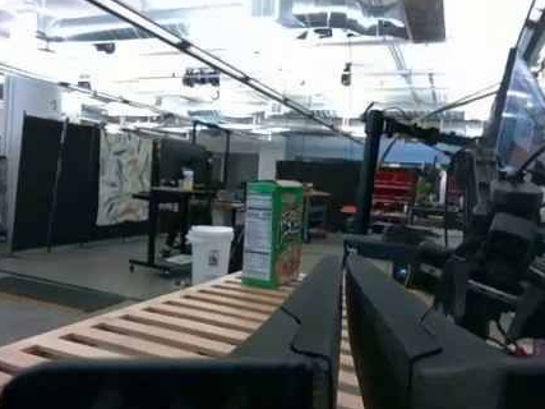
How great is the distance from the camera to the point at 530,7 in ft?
11.523

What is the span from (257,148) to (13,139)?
9.396 ft

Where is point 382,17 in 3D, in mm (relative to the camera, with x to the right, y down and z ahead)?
(1126, -1916, 4121)

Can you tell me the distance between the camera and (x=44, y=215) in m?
4.882

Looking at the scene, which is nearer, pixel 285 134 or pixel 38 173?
pixel 38 173

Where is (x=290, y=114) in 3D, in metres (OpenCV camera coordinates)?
(0.253, -1.225, 5.621)

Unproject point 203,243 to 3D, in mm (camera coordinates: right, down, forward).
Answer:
(-660, 377, 4095)

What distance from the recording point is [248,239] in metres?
0.490

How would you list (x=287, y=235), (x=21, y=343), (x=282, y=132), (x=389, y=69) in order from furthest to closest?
(x=282, y=132), (x=389, y=69), (x=287, y=235), (x=21, y=343)

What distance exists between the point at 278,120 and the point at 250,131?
410 mm

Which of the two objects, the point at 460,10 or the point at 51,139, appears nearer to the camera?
the point at 460,10

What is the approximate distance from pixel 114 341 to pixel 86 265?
4.664 meters

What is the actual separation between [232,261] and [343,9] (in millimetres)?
2830

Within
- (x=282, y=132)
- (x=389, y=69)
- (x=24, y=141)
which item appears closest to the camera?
(x=24, y=141)

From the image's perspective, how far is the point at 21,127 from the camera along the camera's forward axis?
4797 mm

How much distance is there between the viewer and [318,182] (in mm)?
5849

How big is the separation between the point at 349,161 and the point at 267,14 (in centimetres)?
237.0

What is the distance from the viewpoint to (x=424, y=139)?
1.287 m

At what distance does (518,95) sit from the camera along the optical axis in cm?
104.4

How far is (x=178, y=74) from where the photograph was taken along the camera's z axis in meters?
5.550

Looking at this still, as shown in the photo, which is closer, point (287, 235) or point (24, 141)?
point (287, 235)

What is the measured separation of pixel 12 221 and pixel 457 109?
5.297 metres

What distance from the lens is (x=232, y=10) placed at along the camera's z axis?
4.220 meters
